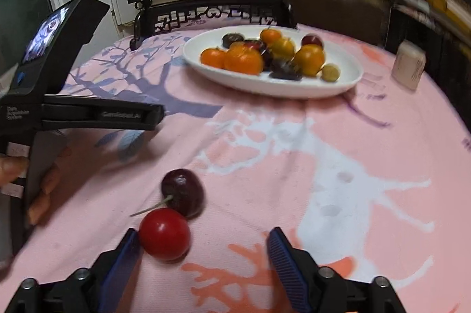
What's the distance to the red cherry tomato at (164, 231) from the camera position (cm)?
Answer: 10.8 cm
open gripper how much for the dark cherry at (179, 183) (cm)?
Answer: 2.0 cm
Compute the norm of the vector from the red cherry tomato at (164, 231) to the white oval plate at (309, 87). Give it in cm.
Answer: 17.6 cm
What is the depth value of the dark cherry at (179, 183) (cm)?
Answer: 12.8 cm
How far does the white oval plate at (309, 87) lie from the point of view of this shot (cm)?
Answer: 17.0 cm
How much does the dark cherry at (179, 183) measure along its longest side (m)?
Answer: 0.032 m
